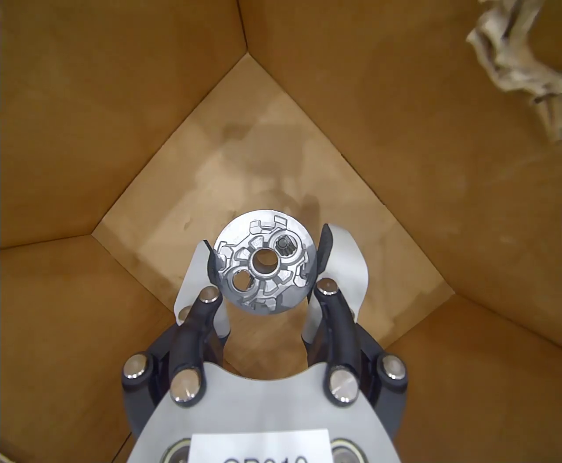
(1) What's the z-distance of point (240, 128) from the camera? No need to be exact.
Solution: 18 cm
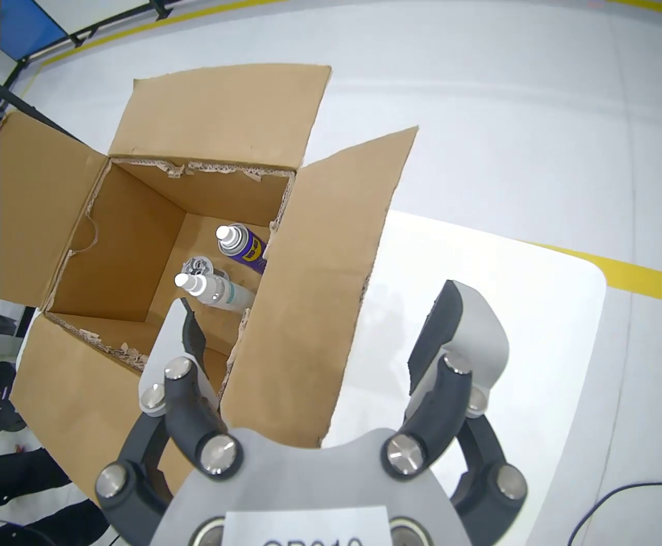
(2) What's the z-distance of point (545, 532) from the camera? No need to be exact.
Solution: 62 cm
